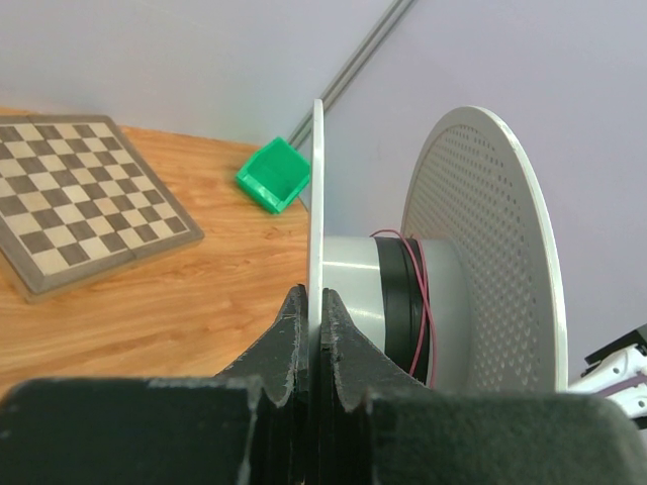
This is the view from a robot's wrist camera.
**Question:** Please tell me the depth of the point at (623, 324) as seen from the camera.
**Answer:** 74.4 centimeters.

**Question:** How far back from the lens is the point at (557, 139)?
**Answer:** 78.6 centimeters.

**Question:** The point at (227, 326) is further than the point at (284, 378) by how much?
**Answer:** 59.7 centimeters.

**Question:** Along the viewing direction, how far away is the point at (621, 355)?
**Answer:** 43.9 centimeters.

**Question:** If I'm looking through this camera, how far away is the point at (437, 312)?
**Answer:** 17.1 centimeters.

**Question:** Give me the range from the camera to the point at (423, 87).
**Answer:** 93.8 centimeters.

